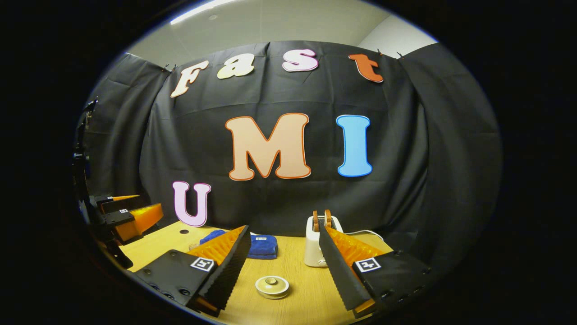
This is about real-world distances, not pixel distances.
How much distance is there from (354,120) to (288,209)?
0.556 m

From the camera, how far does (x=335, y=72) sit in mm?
606

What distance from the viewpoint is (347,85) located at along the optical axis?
1.959 feet

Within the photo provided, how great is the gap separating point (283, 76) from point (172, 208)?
41.09 inches

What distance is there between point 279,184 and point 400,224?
691mm

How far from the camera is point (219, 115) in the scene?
622mm

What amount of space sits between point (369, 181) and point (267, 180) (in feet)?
1.521

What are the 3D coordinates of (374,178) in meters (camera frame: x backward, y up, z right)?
(-0.574, -0.064, 0.386)

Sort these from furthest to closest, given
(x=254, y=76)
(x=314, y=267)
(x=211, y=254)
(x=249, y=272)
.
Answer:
(x=254, y=76), (x=314, y=267), (x=249, y=272), (x=211, y=254)

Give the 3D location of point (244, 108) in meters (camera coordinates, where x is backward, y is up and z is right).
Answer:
(-0.625, 0.320, -0.219)

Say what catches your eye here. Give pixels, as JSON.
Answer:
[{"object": "cream teacup", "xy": [272, 287]}]

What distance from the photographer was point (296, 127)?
61.1cm

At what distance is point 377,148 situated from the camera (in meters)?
0.578

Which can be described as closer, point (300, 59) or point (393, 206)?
point (393, 206)

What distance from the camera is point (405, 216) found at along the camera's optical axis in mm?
532

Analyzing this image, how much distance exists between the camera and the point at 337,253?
8.8 cm

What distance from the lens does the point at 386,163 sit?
1.850ft

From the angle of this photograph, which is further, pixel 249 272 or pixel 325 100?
pixel 325 100
